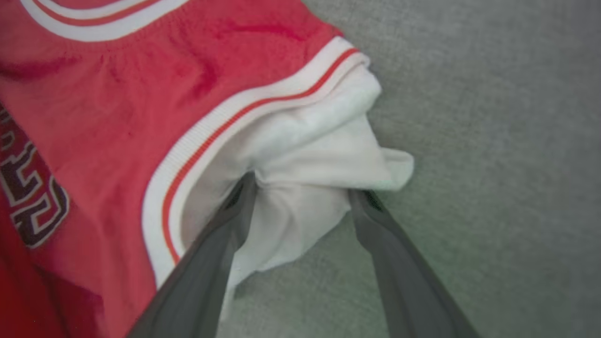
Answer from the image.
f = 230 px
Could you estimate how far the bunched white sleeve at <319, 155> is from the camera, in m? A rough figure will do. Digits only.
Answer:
0.09
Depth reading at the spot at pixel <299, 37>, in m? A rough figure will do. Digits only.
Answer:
0.10
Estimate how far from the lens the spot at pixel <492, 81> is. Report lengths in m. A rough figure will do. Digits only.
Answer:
0.09
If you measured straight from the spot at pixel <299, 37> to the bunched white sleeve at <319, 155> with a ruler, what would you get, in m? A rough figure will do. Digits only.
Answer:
0.05
